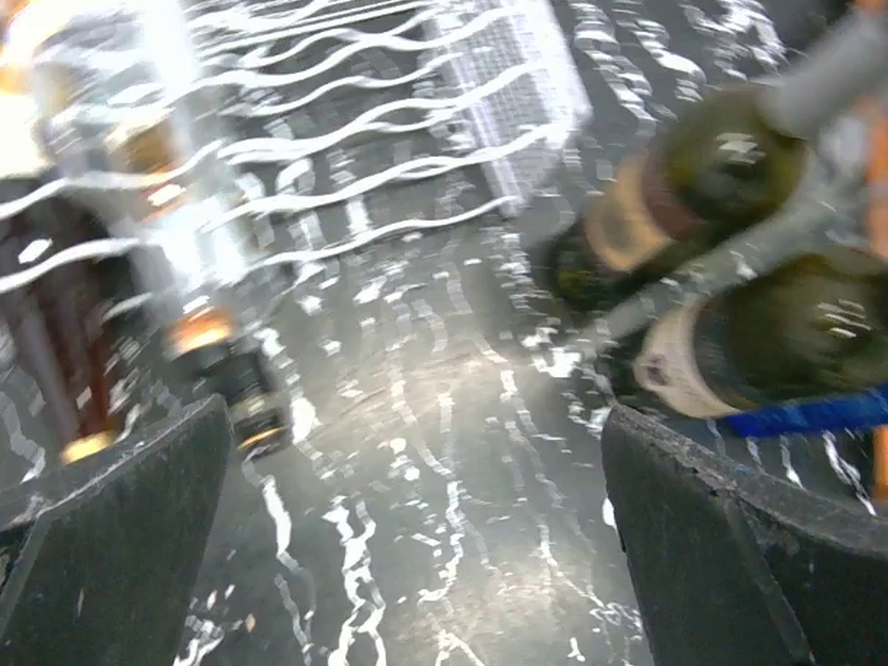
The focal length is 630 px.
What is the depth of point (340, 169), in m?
0.471
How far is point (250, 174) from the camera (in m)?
0.459
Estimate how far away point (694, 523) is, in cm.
9.7
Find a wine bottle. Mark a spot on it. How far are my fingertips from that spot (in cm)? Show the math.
Where the fingertips would meet: pixel (411, 409), depth ≈ 14.9 cm
Wine bottle: pixel (801, 335), depth ≈ 28.8 cm
Forward = object depth - fingertip depth = 28.8 - 14.9 = 13.9 cm
Right of the fingertips ≈ 17.8 cm
Down from the fingertips ≈ -1.7 cm
Total distance = √(forward² + right² + down²) = √(13.9² + 17.8² + (-1.7)²) = 22.6 cm
